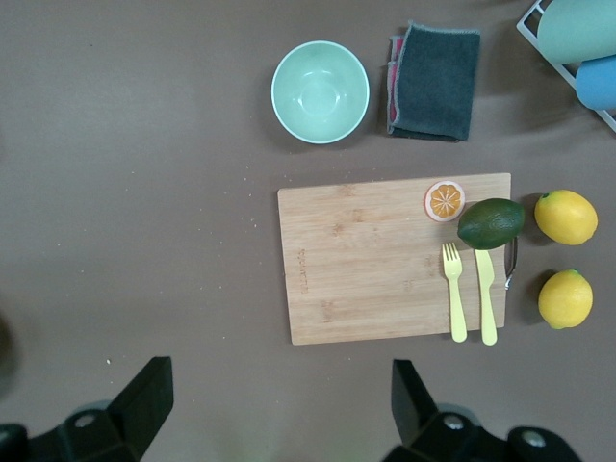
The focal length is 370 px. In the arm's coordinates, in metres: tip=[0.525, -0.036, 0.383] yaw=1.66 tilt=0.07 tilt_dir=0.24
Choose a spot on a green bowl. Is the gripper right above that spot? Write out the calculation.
Green bowl: pixel (320, 84)
Going straight down, the gripper lands at: (297, 225)
Error right in the picture ≈ 0.033 m
Error up in the picture ≈ 0.190 m
Picture right, in the arm's axes = (cos(yaw), sin(yaw)) = (cos(1.66), sin(1.66)) = (-0.089, 0.996)
Picture up, in the arm's axes = (-sin(yaw), cos(yaw)) = (-0.996, -0.089)
Move = error right × picture right + error up × picture up = 0.033 × (-0.089, 0.996) + 0.190 × (-0.996, -0.089) = (-0.192, 0.016) m
New position = tip + move = (0.525, -0.036) + (-0.192, 0.016) = (0.333, -0.020) m
Length of the move = √((-0.192)² + 0.016²) = 0.193 m
Lined up (within 0.02 m)? 0.193 ≥ 0.02, so no
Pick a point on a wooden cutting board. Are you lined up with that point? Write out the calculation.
Wooden cutting board: pixel (364, 276)
Going straight down, the gripper lands at: (297, 225)
Error right in the picture ≈ 0.097 m
Error up in the picture ≈ -0.078 m
Picture right, in the arm's axes = (cos(yaw), sin(yaw)) = (cos(1.66), sin(1.66)) = (-0.089, 0.996)
Picture up, in the arm's axes = (-sin(yaw), cos(yaw)) = (-0.996, -0.089)
Move = error right × picture right + error up × picture up = 0.097 × (-0.089, 0.996) + (-0.078) × (-0.996, -0.089) = (0.069, 0.104) m
New position = tip + move = (0.525, -0.036) + (0.069, 0.104) = (0.594, 0.068) m
Length of the move = √(0.069² + 0.104²) = 0.125 m
Lined up (within 0.02 m)? 0.125 ≥ 0.02, so no
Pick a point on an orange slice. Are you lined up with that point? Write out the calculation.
Orange slice: pixel (444, 204)
Going straight down, the gripper lands at: (297, 225)
Error right in the picture ≈ 0.207 m
Error up in the picture ≈ 0.029 m
Picture right, in the arm's axes = (cos(yaw), sin(yaw)) = (cos(1.66), sin(1.66)) = (-0.089, 0.996)
Picture up, in the arm's axes = (-sin(yaw), cos(yaw)) = (-0.996, -0.089)
Move = error right × picture right + error up × picture up = 0.207 × (-0.089, 0.996) + 0.029 × (-0.996, -0.089) = (-0.047, 0.204) m
New position = tip + move = (0.525, -0.036) + (-0.047, 0.204) = (0.478, 0.168) m
Length of the move = √((-0.047)² + 0.204²) = 0.209 m
Lined up (within 0.02 m)? 0.209 ≥ 0.02, so no
